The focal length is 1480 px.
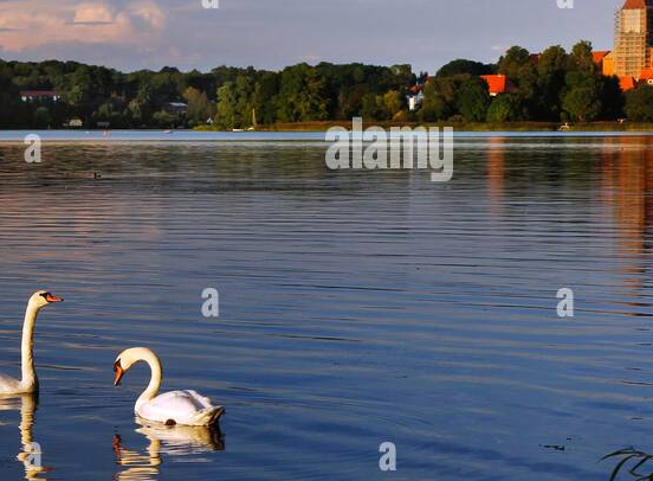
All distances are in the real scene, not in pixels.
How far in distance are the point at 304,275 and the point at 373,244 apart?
322 inches

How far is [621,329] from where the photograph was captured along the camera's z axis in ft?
85.0

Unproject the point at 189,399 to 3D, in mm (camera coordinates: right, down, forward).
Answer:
(-1647, 1921, 18028)

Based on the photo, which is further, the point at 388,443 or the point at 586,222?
the point at 586,222

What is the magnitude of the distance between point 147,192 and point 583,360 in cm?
5277

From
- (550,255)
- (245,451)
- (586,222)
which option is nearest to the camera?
(245,451)

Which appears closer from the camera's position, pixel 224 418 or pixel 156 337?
pixel 224 418

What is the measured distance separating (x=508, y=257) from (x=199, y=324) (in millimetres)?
13552

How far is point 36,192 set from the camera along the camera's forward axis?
72818 millimetres

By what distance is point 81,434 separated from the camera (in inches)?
716

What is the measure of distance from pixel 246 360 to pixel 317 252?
17.2 meters

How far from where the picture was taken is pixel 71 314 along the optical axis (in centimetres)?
2856

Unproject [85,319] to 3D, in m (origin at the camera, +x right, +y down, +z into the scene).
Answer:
(-4.49, 1.47, 27.93)

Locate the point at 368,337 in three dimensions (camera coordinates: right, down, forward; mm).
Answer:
(725, 1654, 25445)

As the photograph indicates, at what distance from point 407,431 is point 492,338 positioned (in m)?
7.32

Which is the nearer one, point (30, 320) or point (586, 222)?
point (30, 320)

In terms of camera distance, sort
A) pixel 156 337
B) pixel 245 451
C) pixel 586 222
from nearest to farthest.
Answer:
pixel 245 451
pixel 156 337
pixel 586 222

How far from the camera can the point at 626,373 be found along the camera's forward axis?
21.7 m

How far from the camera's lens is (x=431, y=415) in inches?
748

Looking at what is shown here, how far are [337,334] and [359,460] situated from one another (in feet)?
29.8

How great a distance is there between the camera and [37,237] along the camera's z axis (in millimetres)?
46213

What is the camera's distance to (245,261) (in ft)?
125

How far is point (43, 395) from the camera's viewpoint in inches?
817
